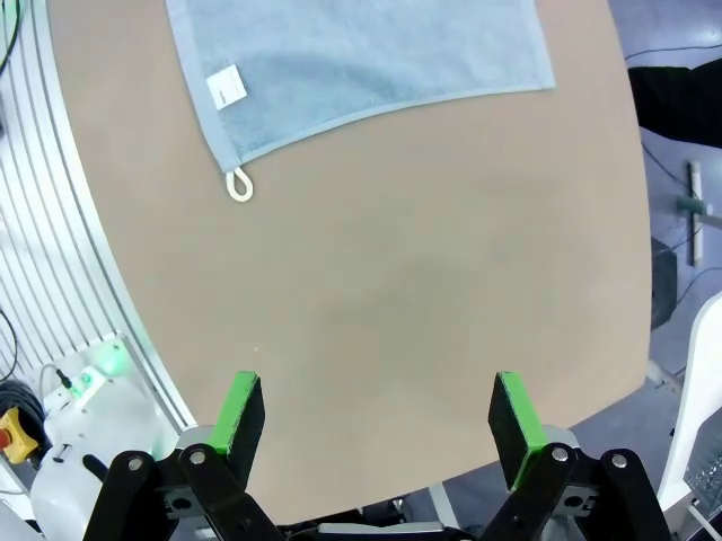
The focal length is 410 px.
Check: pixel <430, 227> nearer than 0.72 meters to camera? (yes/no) yes
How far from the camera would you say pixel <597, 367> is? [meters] 0.48 meters
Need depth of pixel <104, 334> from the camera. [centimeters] 52 centimeters
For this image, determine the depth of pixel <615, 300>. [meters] 0.45 meters
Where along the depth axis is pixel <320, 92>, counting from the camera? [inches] 13 inches
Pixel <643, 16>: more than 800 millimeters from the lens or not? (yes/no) yes
